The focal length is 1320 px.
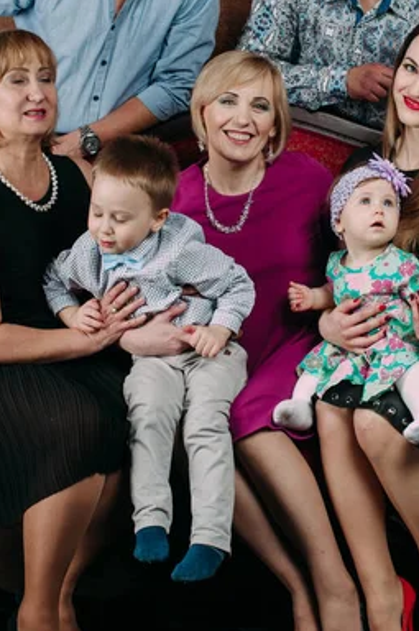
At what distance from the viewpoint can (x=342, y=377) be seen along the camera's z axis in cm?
279

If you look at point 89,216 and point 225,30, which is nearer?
point 89,216

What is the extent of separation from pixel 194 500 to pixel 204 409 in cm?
19

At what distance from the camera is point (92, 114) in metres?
3.64

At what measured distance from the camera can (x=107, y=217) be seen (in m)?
2.72

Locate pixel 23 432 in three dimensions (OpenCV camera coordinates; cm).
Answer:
(-37, 23, 267)

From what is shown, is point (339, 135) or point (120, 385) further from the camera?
point (339, 135)

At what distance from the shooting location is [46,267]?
114 inches

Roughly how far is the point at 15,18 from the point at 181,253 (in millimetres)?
1263

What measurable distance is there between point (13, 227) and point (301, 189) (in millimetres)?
705

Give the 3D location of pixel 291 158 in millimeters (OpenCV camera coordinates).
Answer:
(197, -376, 3151)

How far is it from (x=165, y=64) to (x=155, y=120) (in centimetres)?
19

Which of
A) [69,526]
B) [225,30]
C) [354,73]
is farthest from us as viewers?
[225,30]

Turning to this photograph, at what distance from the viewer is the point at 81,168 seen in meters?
3.09

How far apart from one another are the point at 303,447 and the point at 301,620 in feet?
1.19

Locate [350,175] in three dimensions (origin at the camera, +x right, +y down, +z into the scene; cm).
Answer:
(31, -30, 285)

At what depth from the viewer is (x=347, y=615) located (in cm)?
277

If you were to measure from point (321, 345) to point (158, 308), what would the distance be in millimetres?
374

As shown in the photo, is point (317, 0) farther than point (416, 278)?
Yes

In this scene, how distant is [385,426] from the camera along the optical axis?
2680 millimetres

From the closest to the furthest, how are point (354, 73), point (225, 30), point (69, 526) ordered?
point (69, 526), point (354, 73), point (225, 30)

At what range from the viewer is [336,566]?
2763mm

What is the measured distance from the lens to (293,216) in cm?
309
